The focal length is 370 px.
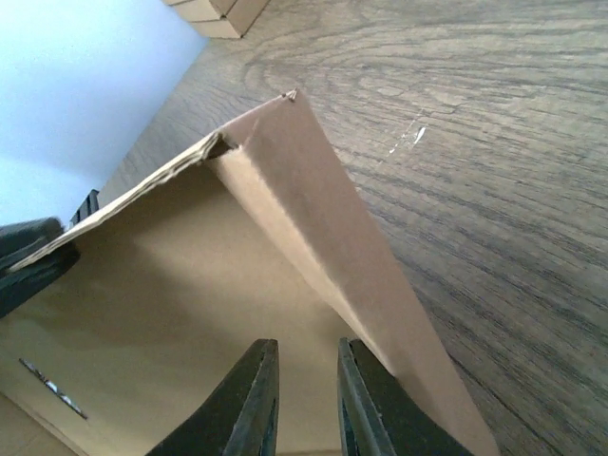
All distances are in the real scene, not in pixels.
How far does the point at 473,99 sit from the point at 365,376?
0.575 feet

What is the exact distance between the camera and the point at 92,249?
123 millimetres

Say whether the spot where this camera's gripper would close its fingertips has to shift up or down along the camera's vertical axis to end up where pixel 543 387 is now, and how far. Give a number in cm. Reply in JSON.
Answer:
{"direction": "down", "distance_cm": 1.9}

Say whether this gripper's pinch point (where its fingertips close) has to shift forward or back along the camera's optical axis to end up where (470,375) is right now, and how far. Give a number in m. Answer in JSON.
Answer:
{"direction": "forward", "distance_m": 0.042}

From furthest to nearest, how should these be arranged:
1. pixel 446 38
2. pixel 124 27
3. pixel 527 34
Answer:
pixel 124 27, pixel 446 38, pixel 527 34

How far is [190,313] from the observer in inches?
5.10

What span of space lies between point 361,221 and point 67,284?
0.111 m

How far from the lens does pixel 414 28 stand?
10.06 inches

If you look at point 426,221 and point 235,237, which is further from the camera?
point 426,221

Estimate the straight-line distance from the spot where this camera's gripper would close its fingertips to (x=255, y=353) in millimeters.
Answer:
18

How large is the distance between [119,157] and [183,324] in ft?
2.030

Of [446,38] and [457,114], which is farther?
[446,38]

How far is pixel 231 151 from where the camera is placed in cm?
7.0

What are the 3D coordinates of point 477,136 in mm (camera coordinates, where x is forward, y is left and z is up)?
(183, -87, 46)

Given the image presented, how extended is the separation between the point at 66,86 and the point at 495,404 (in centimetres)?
69.0

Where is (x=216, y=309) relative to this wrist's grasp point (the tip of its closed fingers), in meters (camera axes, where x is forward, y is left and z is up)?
(0.029, 0.031, 0.007)

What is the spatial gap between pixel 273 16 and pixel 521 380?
46.1cm

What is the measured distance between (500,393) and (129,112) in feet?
2.223

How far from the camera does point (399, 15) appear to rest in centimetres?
27.5

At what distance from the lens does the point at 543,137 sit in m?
0.161

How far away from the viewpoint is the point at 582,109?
0.155m

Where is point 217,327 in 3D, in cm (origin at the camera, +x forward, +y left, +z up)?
(12.9, 3.0, -3.5)

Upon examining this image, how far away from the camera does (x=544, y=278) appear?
5.36 inches

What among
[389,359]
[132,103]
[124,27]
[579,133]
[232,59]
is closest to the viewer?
[389,359]

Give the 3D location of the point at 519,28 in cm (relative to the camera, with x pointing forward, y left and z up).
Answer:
(19.7, -11.7, 10.7)

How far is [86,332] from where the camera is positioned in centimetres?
15.1

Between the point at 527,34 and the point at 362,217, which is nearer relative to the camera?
the point at 362,217
